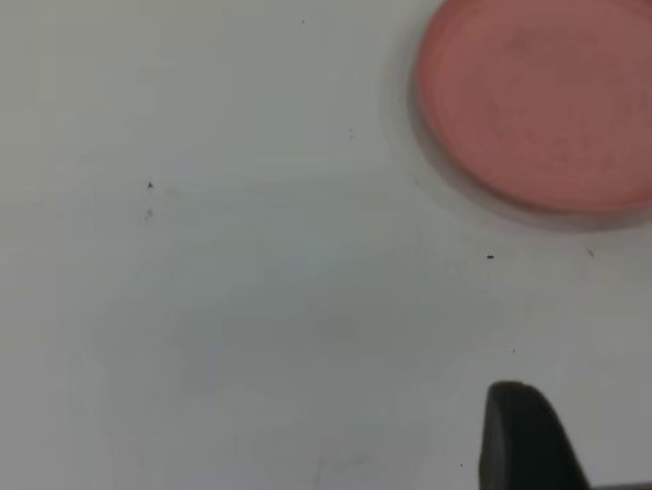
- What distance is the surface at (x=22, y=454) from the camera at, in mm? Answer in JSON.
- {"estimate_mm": 417}
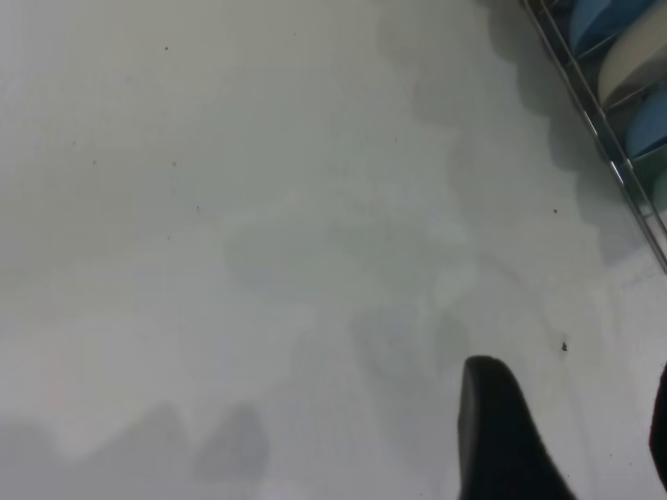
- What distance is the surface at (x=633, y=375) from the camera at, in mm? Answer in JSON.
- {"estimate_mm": 356}
